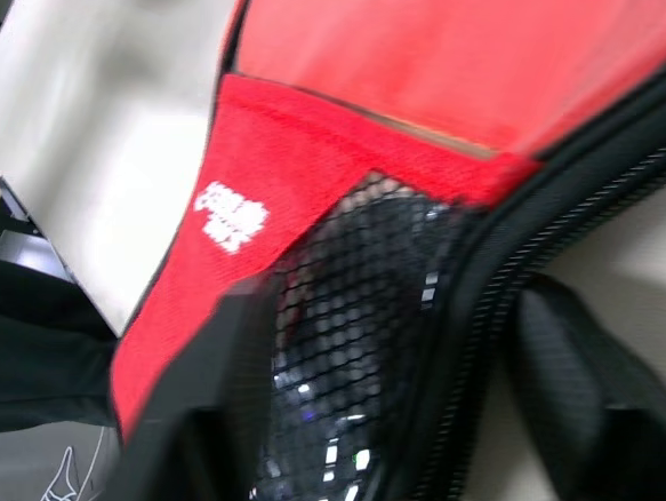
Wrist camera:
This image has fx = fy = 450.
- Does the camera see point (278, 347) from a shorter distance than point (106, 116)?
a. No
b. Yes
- b
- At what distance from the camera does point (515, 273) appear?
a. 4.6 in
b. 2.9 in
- b
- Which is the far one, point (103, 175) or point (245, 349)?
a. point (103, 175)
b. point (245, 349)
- a
